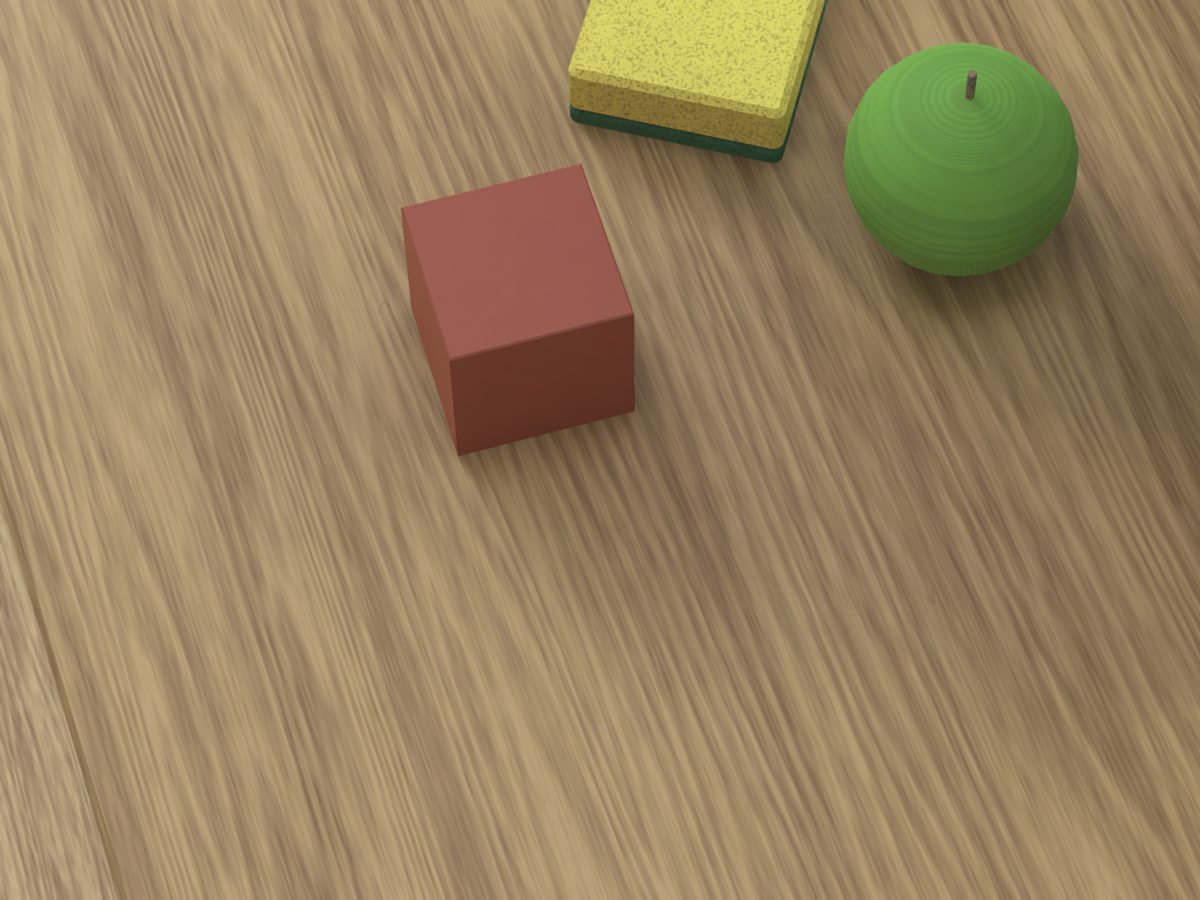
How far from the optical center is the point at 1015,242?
941mm

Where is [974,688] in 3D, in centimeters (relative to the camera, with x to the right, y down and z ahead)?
(9.8, 6.2, 90.9)

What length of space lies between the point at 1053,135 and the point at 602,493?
155mm

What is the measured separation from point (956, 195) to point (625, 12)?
121mm

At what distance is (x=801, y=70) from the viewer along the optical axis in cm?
99.2

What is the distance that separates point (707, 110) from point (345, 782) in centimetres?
22.0

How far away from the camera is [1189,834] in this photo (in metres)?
0.888

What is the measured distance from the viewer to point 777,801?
0.894 meters

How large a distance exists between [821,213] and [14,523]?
241 millimetres

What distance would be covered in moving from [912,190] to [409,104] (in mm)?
160

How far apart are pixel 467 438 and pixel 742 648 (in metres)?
0.094

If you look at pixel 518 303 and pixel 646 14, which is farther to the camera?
pixel 646 14

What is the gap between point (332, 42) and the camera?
40.06 inches

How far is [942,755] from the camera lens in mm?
900

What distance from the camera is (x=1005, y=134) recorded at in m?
0.929

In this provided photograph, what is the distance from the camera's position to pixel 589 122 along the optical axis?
99.9 centimetres

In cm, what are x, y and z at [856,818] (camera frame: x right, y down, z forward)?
(6.5, 9.4, 89.1)

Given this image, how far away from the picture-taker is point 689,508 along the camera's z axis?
93.8cm

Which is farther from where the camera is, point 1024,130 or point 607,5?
point 607,5

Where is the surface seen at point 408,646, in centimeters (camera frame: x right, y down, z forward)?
(-5.0, 5.2, 91.7)
